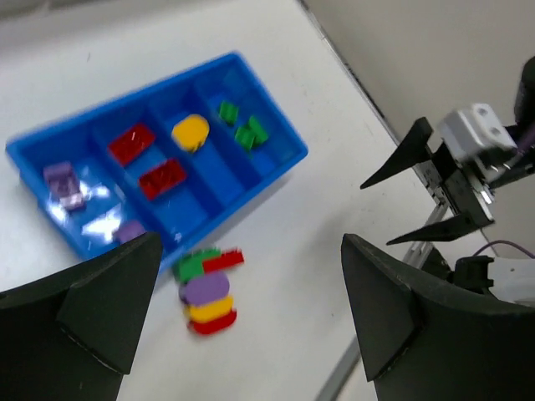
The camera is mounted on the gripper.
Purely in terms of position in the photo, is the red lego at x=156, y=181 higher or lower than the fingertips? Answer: higher
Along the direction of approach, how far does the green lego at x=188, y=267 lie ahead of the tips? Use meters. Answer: approximately 0.127m
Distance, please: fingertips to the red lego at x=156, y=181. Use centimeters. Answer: approximately 31.1cm
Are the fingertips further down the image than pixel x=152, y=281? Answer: no
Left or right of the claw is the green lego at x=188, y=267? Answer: left
